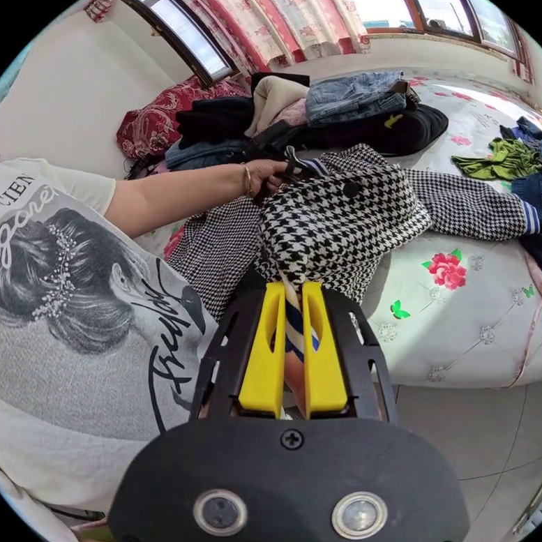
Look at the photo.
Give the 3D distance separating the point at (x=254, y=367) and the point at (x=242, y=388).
~10 mm

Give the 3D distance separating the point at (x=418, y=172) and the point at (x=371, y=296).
~370 mm

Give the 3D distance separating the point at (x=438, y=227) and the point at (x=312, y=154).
~554 mm

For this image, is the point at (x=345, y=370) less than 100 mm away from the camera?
yes

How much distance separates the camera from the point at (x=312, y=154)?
~685 mm

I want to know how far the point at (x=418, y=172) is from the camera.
~389 mm

